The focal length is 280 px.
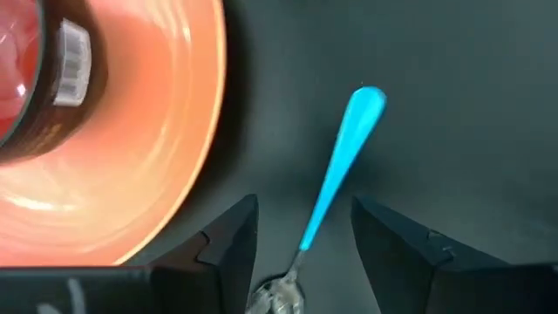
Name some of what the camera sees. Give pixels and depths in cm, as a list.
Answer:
- blue handle (343,157): 16.7 cm

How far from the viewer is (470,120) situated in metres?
0.159

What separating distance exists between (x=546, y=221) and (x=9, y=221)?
12.83 inches

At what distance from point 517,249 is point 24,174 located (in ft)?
1.009

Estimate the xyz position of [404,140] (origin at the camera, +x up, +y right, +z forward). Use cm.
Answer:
(1.1, 7.2, 16.4)

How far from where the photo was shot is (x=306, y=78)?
168 mm

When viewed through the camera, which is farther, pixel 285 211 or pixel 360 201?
pixel 285 211

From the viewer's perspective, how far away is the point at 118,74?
0.171 meters

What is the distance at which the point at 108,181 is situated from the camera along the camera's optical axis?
0.575ft

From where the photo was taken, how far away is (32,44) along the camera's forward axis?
14.3 centimetres

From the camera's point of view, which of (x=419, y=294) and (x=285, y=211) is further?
(x=285, y=211)

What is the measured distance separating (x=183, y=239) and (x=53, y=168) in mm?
95

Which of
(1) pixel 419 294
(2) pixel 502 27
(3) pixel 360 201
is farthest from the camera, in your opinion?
(2) pixel 502 27

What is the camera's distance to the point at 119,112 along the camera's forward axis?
0.173m

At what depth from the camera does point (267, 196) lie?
6.91 inches

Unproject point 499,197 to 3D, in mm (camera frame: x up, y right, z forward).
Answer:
(-22, 125, 160)

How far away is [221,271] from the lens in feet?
0.196

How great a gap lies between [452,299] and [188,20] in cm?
17.0
